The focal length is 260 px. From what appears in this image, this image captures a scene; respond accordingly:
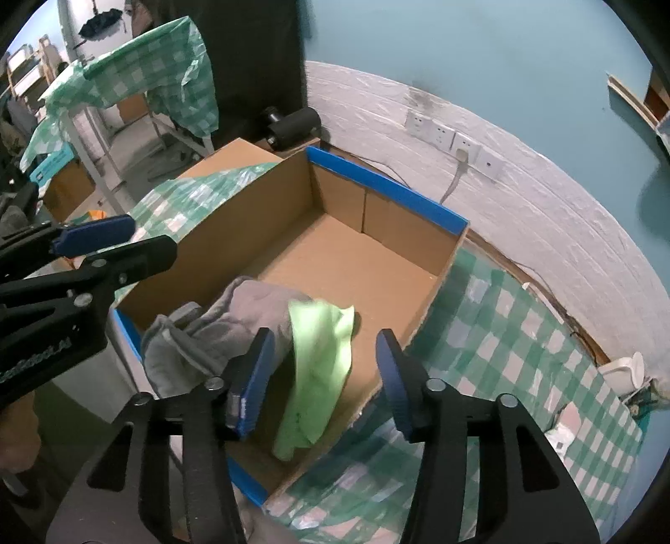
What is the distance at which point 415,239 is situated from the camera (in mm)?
298

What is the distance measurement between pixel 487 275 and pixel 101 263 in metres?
0.384

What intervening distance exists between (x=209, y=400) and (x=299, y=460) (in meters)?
0.212

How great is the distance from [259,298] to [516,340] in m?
0.323

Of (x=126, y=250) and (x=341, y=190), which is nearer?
(x=126, y=250)

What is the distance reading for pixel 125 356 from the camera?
607mm

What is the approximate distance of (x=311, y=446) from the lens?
21.7 centimetres

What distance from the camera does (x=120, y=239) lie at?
126mm

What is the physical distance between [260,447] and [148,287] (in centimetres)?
20.4

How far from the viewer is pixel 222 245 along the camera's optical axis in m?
0.286

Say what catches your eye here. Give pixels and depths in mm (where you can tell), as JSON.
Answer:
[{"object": "light green cloth", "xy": [318, 356], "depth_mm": 244}, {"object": "grey garment", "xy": [234, 322]}]

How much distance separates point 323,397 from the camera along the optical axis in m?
0.240

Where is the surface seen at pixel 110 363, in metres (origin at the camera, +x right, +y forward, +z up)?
(-0.680, 0.571, -0.293)

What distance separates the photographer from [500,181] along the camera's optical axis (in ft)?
1.932

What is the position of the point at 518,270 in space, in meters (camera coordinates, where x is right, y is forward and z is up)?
(0.663, 0.701, 0.000)

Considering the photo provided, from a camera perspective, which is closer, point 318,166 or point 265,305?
point 265,305

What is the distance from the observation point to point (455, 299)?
29.4 centimetres
